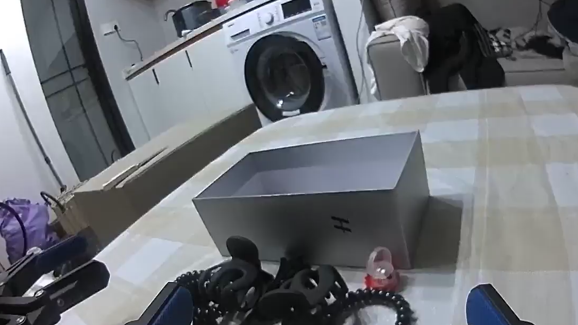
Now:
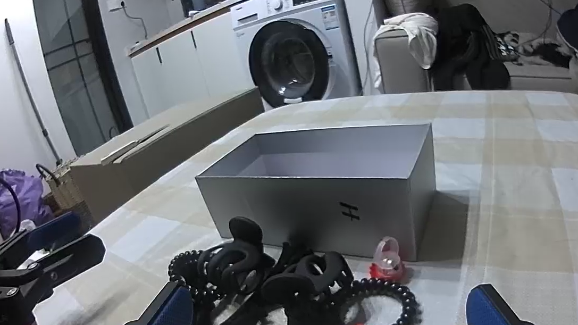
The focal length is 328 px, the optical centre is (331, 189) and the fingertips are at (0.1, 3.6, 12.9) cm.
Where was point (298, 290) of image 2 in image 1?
[293, 305]
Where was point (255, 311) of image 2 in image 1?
out of view
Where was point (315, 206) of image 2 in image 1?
[309, 220]
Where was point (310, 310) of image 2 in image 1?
[307, 323]
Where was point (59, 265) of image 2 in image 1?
[65, 291]
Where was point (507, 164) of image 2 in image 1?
[500, 164]
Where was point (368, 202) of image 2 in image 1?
[358, 214]
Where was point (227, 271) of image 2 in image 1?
[227, 289]
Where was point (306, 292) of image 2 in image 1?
[301, 307]
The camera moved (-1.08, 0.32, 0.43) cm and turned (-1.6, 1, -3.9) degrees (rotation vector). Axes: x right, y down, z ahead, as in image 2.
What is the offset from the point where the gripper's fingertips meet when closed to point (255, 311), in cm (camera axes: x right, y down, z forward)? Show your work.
Match in image 1: out of view, so can't triangulate
Estimated depth ≈ 19.3 cm
Right of the camera ≈ -4.8 cm
Down from the camera ≈ 7.7 cm
From the fingertips = (right, down, depth) - fingertips = (-4.8, 7.7, 19.3) - (0.1, 3.6, 12.9) = (-4.9, 4.1, 6.4) cm
Is that point where the fingertips would close? no
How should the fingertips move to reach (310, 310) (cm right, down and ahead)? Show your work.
Match in image 1: (307, 323)
Lens distortion: too large to triangulate
Estimated depth ≈ 17.1 cm
Right of the camera ≈ -1.1 cm
Down from the camera ≈ 6.6 cm
From the fingertips = (right, down, depth) - fingertips = (-1.1, 6.6, 17.1) - (0.1, 3.6, 12.9) = (-1.2, 3.0, 4.2) cm
Is that point where the fingertips would close? no
